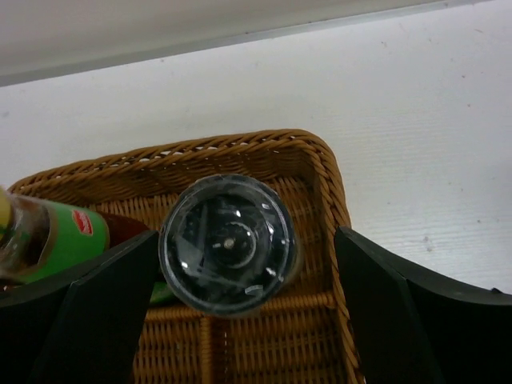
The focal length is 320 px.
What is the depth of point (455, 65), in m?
0.302
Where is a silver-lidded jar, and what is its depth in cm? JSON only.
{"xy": [228, 244], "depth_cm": 13.8}
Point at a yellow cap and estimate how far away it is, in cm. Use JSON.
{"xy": [4, 200], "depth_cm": 10.9}
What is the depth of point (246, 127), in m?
0.322
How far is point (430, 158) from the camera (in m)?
0.277
